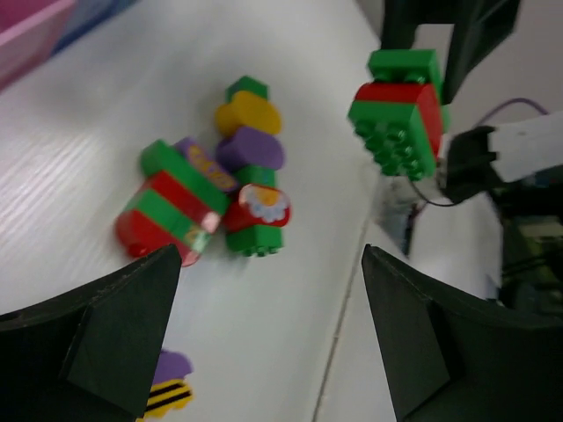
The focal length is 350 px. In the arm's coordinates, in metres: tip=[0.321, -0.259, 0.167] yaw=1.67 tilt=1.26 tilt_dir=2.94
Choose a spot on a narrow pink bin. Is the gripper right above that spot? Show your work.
Narrow pink bin: pixel (32, 24)
Going straight down, the gripper lands at: (133, 277)
Offset right in the picture ≈ -0.094 m
Offset up in the picture ≈ 0.120 m
Picture right, in the arm's axes = (cos(yaw), sin(yaw)) = (cos(1.67), sin(1.67)) = (-0.099, 0.995)
Picture up, in the arm's axes = (-sin(yaw), cos(yaw)) = (-0.995, -0.099)
Move = offset right * picture right + offset up * picture up = -0.094 * (-0.099, 0.995) + 0.120 * (-0.995, -0.099) = (-0.110, -0.105) m
Target = tip + move = (0.321, -0.259) + (-0.110, -0.105) = (0.211, -0.364) m
Length of the move = sqrt((-0.110)^2 + (-0.105)^2) = 0.152 m
Lined up (within 0.02 m)? 0.152 >= 0.02, so no
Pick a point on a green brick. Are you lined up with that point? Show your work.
Green brick: pixel (159, 157)
Going straight down, the gripper lands at: (133, 277)
Offset right in the picture ≈ -0.001 m
Offset up in the picture ≈ 0.089 m
Picture right, in the arm's axes = (cos(yaw), sin(yaw)) = (cos(1.67), sin(1.67)) = (-0.099, 0.995)
Picture up, in the arm's axes = (-sin(yaw), cos(yaw)) = (-0.995, -0.099)
Move = offset right * picture right + offset up * picture up = -0.001 * (-0.099, 0.995) + 0.089 * (-0.995, -0.099) = (-0.088, -0.010) m
Target = tip + move = (0.321, -0.259) + (-0.088, -0.010) = (0.233, -0.269) m
Length of the move = sqrt((-0.088)^2 + (-0.010)^2) = 0.089 m
Lined up (within 0.02 m)? 0.089 >= 0.02, so no
